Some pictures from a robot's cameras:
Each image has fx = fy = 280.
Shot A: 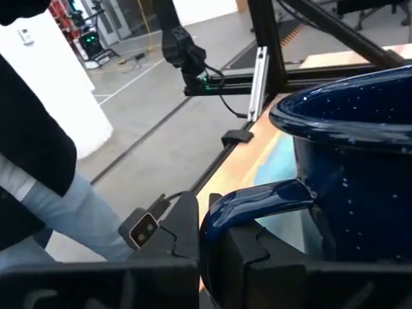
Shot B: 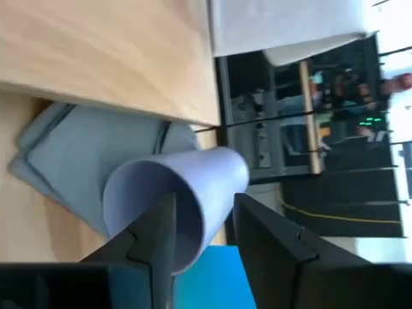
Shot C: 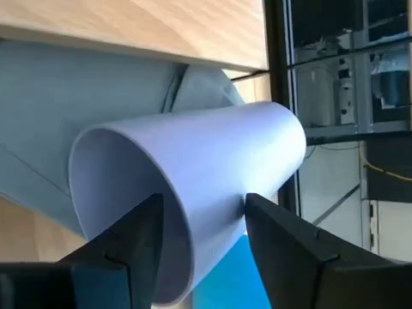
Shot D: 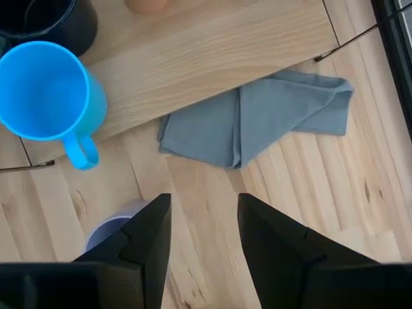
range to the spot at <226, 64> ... 1 foot.
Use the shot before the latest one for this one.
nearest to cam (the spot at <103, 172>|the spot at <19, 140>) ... The spot at <19, 140>.
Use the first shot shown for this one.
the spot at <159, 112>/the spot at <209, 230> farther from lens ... The spot at <159, 112>.
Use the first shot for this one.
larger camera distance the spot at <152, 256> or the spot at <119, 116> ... The spot at <119, 116>.
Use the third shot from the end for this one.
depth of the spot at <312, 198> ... 9 feet.
